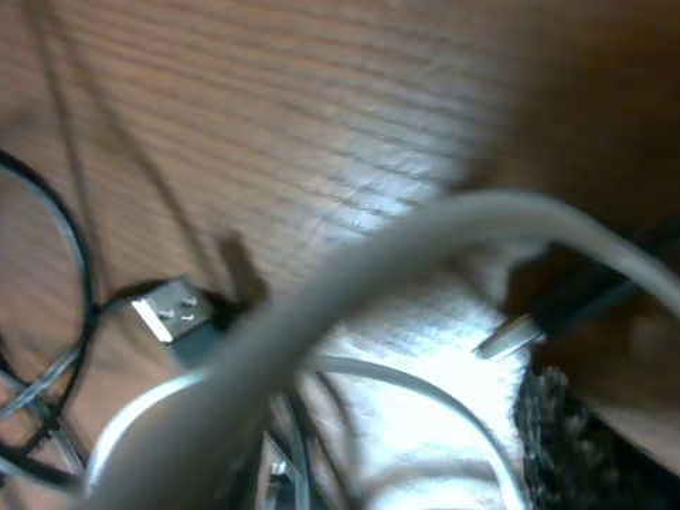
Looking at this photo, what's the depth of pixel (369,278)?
Approx. 10.3 centimeters
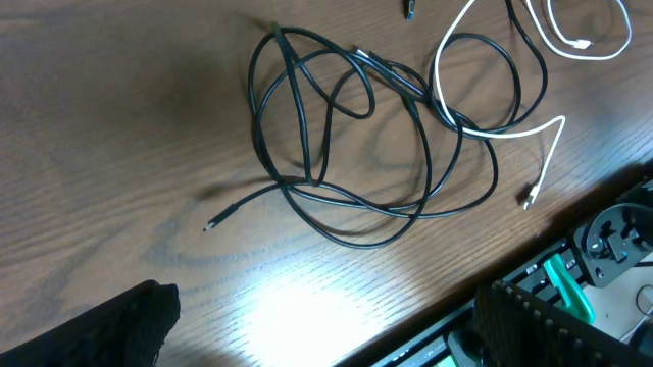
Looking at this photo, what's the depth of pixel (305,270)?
Approx. 30.5 centimeters
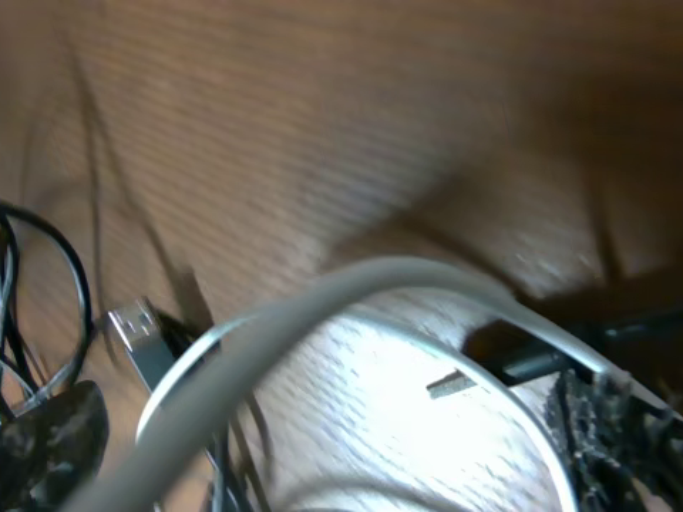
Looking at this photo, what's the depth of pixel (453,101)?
Approx. 9.9 centimeters
